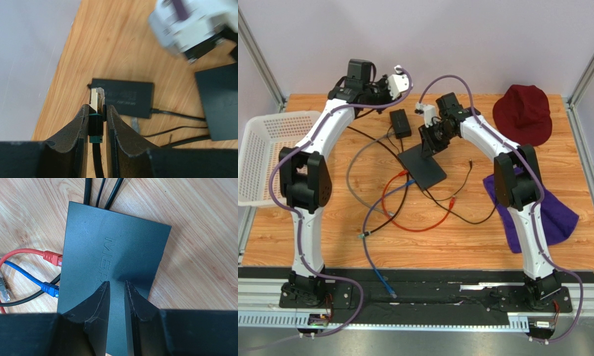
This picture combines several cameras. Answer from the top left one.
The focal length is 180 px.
Distance of the surface at x=215, y=172 from the lens?
Looks like 3.2 cm.
distance from camera to the surface at x=48, y=44?
The depth is 35.5 cm.
What is the distance between the camera and the surface at x=212, y=167?
About 3.3 cm.
How much distance separates the camera from the surface at x=215, y=22?
The surface at x=215, y=22 sits about 11.5 cm away.
What is the depth value of the surface at x=185, y=122?
Somewhere near 29.9 cm.
